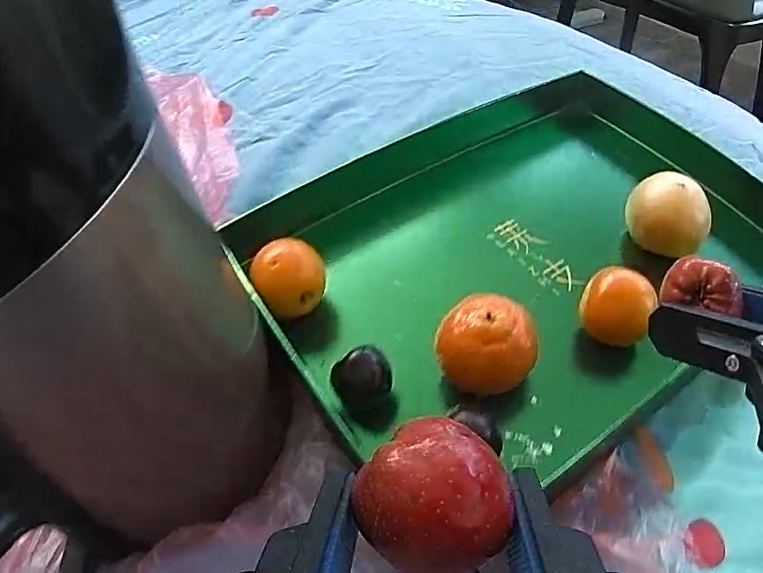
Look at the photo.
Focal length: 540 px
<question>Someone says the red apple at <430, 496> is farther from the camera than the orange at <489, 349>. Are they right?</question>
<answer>no</answer>
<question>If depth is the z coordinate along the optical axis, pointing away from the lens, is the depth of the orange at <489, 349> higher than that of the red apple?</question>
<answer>yes</answer>
